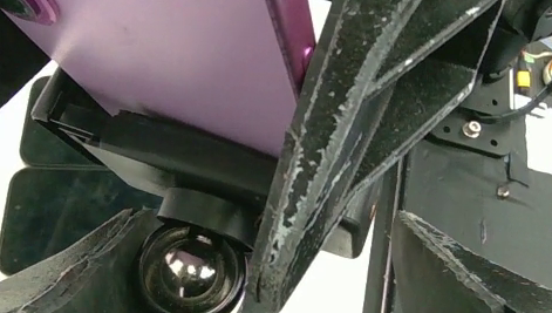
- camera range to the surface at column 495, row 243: 36.1cm
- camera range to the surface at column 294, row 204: 7.9cm
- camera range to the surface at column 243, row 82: 9.1cm
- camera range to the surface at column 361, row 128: 9.0cm
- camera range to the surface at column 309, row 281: 33.1cm
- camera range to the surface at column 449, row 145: 39.0cm
